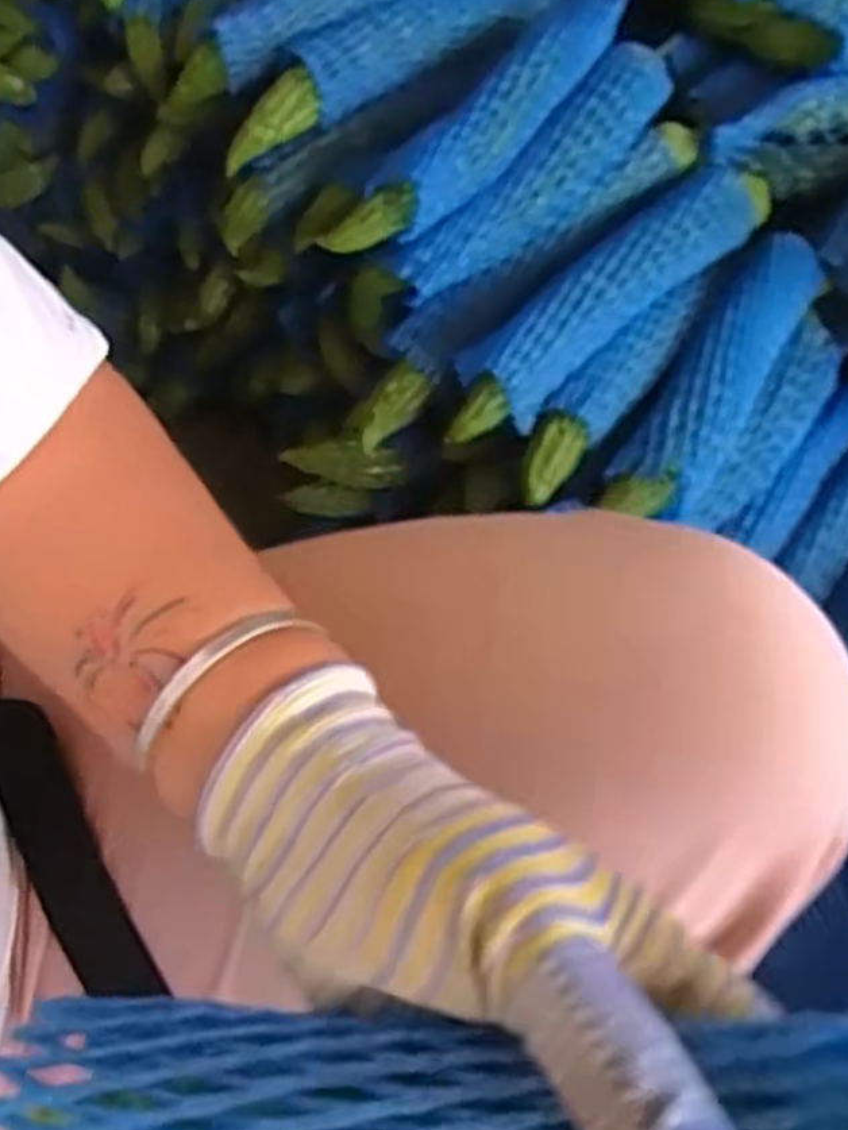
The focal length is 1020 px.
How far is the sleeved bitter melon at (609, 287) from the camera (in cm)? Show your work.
Edges: (450, 439), (755, 177)
True size ~ 25.9 cm
Apparent size = sqrt((755 - 450)**2 + (439 - 177)**2) = 402 px
Depth = focal length * true size / apparent size = 1020 * 25.9 / 402 = 65.7 cm
